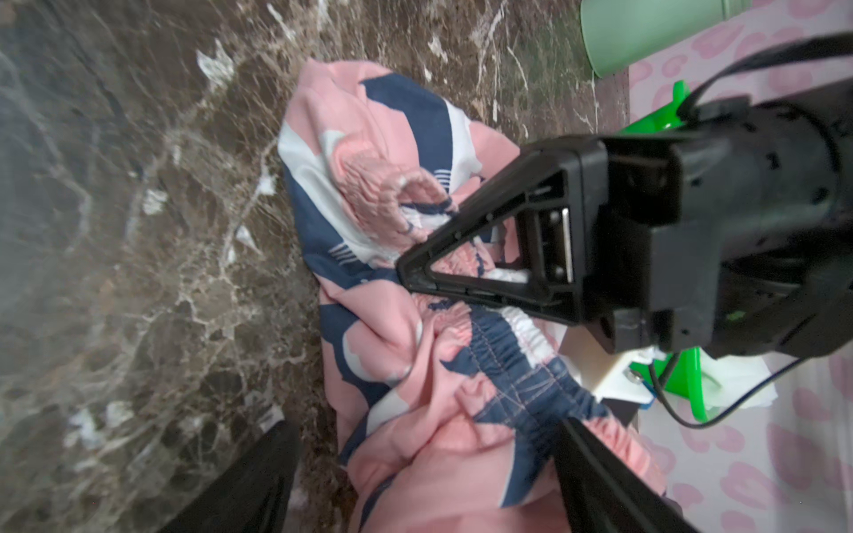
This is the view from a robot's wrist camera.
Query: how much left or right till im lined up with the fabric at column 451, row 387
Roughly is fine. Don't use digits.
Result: One centimetre right
